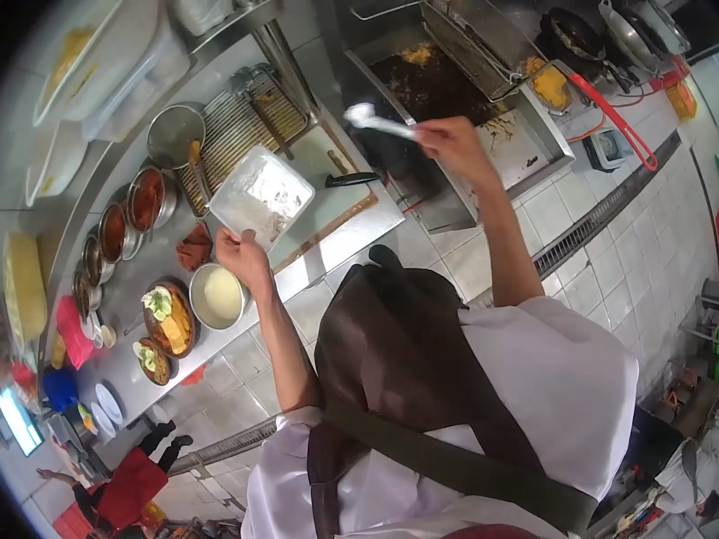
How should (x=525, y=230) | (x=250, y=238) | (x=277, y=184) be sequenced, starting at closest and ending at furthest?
1. (x=250, y=238)
2. (x=277, y=184)
3. (x=525, y=230)

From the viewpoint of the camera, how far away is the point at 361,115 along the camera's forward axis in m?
0.374

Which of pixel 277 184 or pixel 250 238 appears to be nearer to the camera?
pixel 250 238

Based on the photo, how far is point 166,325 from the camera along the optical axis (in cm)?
69.8

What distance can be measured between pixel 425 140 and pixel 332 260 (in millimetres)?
401

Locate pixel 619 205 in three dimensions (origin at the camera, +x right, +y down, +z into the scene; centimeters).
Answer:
(196.7, -52.5, 136.3)

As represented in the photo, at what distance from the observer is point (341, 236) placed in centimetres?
66.7

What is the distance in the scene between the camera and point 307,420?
1.258 feet

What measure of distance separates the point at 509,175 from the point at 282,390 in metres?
0.764

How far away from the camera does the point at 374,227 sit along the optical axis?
0.658 metres

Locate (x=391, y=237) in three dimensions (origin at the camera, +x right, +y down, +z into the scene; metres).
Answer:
(0.173, -0.174, 1.496)

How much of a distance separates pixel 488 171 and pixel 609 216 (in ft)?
6.405

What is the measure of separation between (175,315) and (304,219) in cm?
50.4

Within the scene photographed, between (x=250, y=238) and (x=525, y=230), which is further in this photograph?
(x=525, y=230)

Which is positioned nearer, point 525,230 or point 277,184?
point 277,184

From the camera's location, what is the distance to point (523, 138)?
0.653m

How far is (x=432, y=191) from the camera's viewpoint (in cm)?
130.1

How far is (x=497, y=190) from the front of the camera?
1.065ft

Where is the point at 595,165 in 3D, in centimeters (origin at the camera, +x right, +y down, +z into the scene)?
(135.8, -63.9, 109.0)

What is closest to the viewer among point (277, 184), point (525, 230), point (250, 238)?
point (250, 238)

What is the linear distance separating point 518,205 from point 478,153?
1390 mm

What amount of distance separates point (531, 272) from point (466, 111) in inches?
23.17

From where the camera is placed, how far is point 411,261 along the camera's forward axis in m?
1.533
